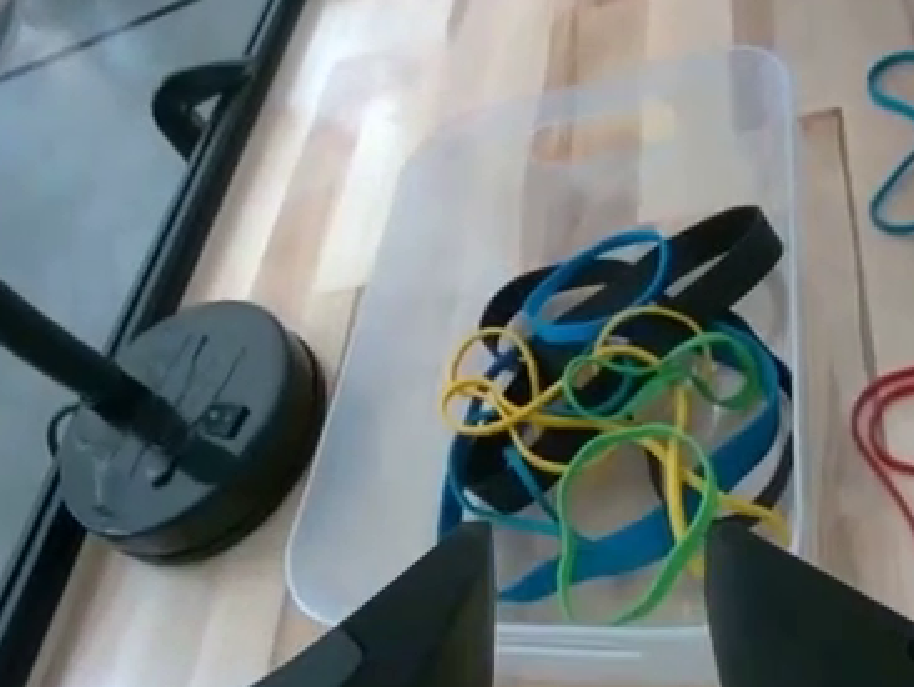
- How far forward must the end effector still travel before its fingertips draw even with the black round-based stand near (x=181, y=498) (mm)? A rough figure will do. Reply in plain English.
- 205 mm ahead.
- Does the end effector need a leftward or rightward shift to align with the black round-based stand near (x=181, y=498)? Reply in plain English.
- That's left.
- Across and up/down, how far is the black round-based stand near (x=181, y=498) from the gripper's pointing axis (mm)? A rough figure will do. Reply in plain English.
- You'd move 155 mm left and 90 mm down.
